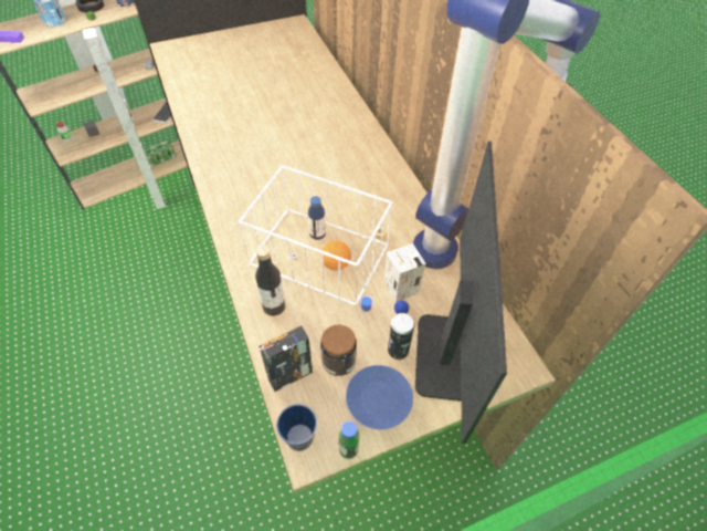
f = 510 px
Tell me whether the box at pixel (287, 358) is closer to the camera than the bottle at pixel (316, 219). (yes/no)
yes
Tell me whether the spot at (465, 521) is closer to the camera than the spot at (388, 376). (yes/no)
no
Tell me whether the spot at (375, 186) is closer to the camera than the can at pixel (400, 336). (yes/no)
no
Tell me whether the spot at (474, 498) is closer to the camera than the spot at (348, 205). (yes/no)
no
